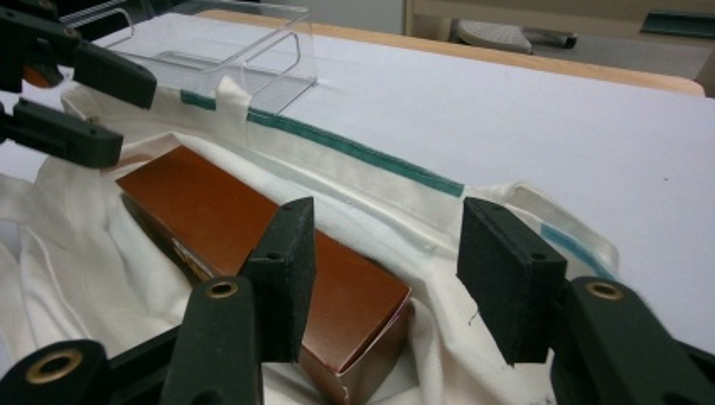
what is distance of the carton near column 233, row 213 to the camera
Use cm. 19.8
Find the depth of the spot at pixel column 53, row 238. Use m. 0.207
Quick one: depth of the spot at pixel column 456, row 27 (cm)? 187.2
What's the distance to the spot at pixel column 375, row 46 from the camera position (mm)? 488
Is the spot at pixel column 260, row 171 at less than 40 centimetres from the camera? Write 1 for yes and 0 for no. 1
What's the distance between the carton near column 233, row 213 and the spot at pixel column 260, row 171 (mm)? 38
